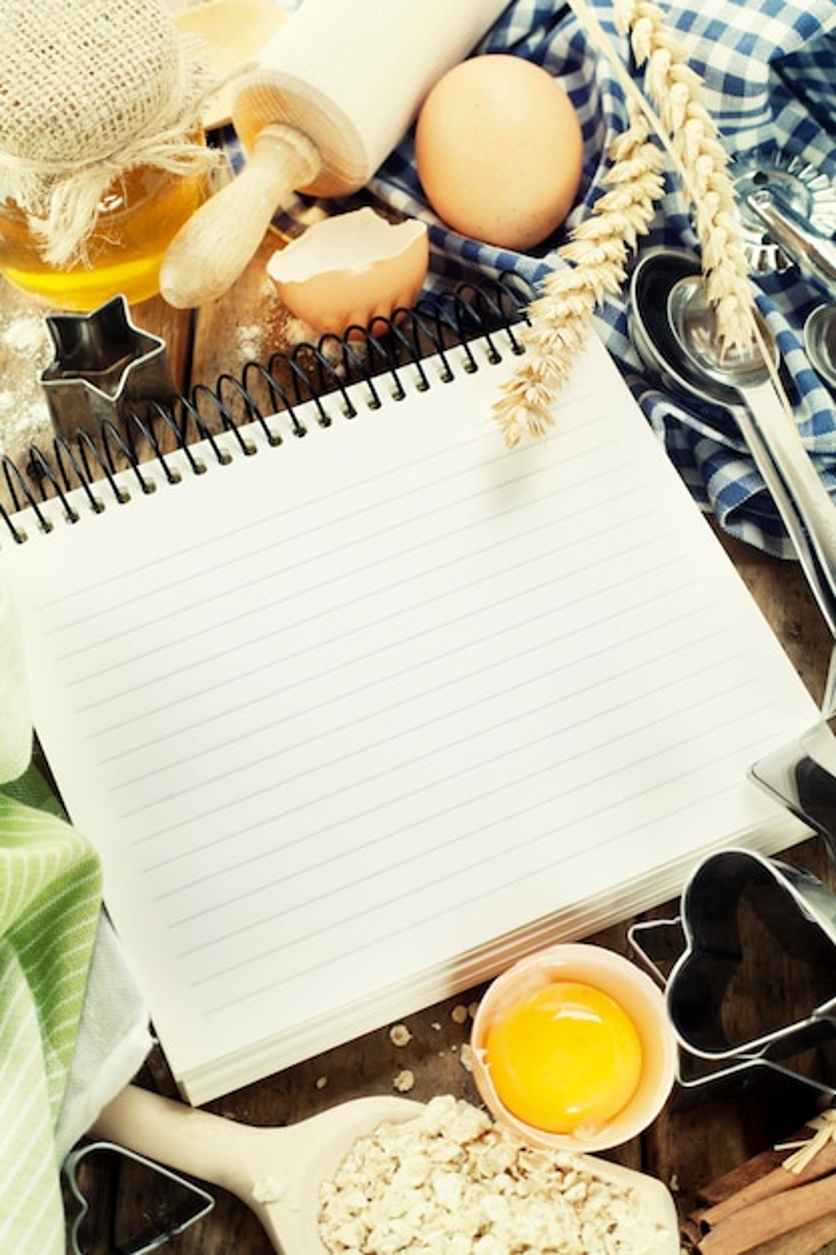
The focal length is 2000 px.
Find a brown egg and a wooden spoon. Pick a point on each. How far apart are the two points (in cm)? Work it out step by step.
Brown egg: at (500, 151), depth ≈ 53.1 cm
Wooden spoon: at (299, 1161), depth ≈ 47.7 cm
Gap across the image ≈ 25.8 cm
Depth gap = 53.1 - 47.7 = 5.4 cm
Straight-line distance = √(gap across the image² + depth gap²) = √(25.8² + 5.4²) = 26.4 cm
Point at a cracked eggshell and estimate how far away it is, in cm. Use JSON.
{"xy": [351, 269], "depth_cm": 51.9}
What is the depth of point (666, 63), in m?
0.495
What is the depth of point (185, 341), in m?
0.560
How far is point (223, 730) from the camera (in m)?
0.504
